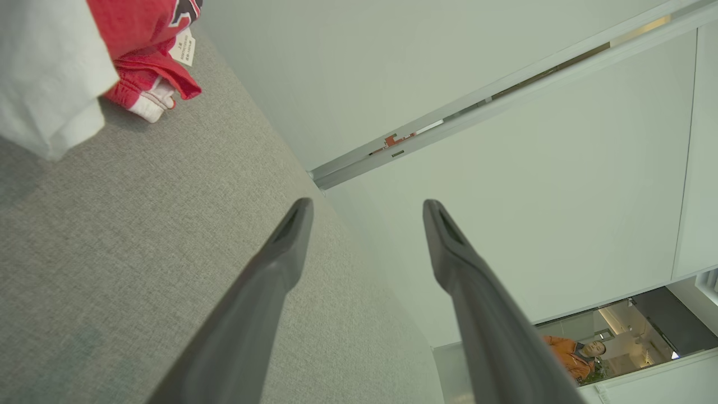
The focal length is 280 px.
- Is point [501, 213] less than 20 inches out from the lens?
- No.
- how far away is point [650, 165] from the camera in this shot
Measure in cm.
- About 74.8 centimeters.
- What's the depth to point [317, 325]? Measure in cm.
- About 30.2 centimeters.
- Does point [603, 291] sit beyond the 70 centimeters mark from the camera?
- Yes.
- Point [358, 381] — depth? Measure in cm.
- About 33.2 centimeters.
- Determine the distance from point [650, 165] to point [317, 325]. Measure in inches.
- About 39.7 inches.
